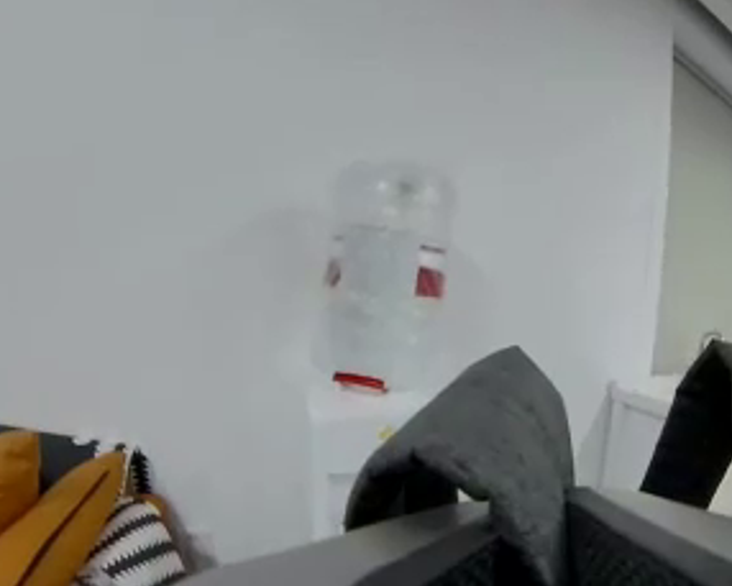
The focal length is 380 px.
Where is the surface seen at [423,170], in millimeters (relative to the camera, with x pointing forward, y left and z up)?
(789, -108, 255)

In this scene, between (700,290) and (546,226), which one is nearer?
(546,226)

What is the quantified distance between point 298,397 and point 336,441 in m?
0.327

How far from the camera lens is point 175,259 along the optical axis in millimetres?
949

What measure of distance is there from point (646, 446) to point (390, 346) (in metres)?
0.985

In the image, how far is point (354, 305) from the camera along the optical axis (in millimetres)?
759

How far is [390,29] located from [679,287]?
63.44 inches

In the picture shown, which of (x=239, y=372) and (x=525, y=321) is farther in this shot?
(x=525, y=321)

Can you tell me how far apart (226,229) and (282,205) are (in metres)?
0.142

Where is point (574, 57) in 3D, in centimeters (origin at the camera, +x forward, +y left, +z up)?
(110.8, -66.6, 86.3)

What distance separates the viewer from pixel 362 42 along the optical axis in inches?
39.11

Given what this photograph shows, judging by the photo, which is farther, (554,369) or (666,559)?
(554,369)

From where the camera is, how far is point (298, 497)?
3.289 ft

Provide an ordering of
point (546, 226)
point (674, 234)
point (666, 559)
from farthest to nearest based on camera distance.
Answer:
point (674, 234)
point (546, 226)
point (666, 559)

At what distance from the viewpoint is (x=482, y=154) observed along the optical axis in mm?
1062

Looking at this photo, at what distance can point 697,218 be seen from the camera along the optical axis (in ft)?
4.629

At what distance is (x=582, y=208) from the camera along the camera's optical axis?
3.710 ft

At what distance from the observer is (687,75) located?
1392mm

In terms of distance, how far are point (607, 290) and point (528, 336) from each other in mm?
380

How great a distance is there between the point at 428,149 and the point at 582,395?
0.954 meters

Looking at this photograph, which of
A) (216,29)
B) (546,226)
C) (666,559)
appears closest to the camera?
(666,559)

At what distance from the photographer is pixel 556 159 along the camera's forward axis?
1.108 metres

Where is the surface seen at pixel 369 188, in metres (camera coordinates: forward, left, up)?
(0.761, -0.001, 0.202)
